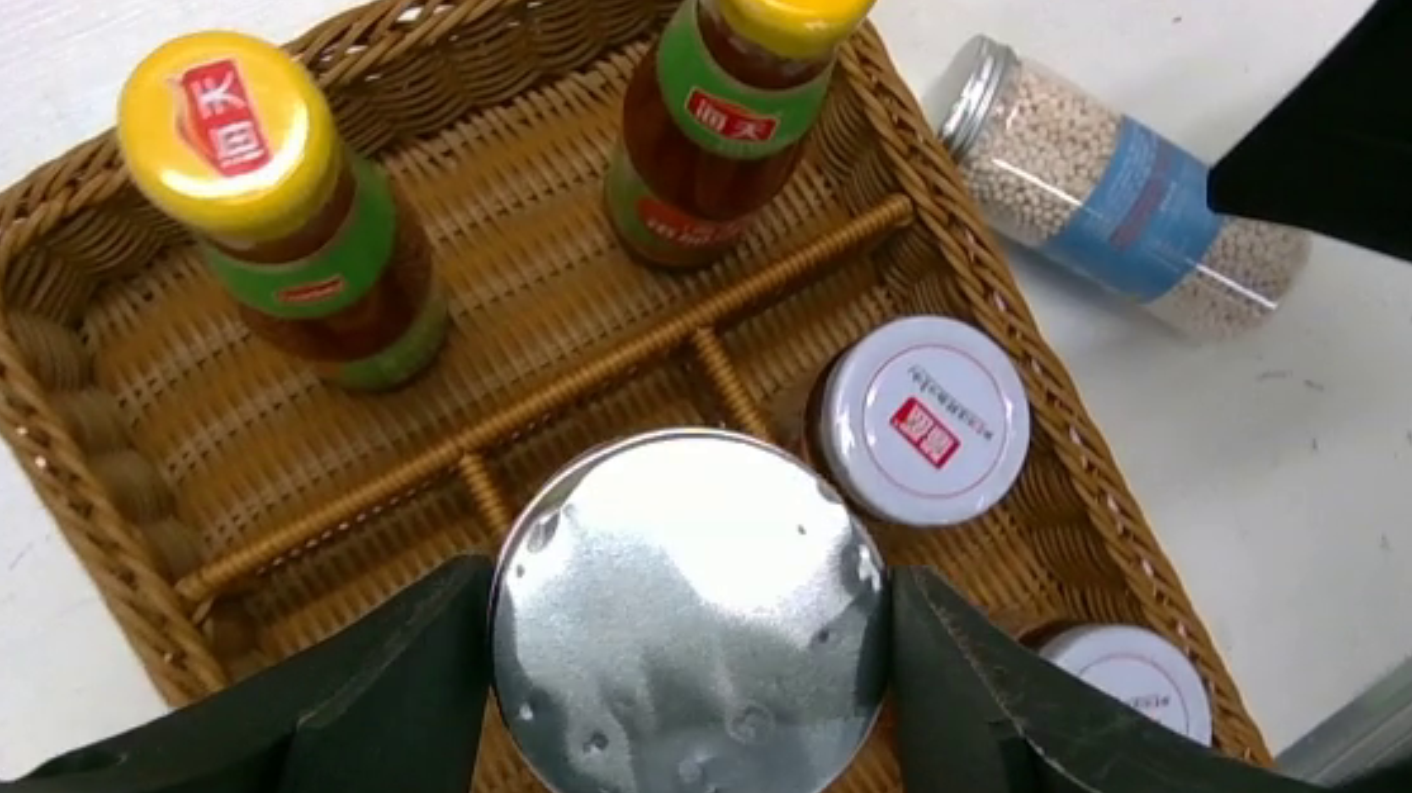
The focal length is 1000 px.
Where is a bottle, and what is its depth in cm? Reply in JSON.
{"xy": [726, 95], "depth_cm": 22.1}
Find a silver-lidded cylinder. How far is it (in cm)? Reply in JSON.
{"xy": [690, 589], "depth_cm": 14.0}
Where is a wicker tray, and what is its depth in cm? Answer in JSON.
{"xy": [242, 502], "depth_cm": 33.5}
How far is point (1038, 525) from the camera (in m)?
0.383
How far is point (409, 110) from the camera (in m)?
0.336
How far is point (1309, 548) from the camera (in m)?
0.431
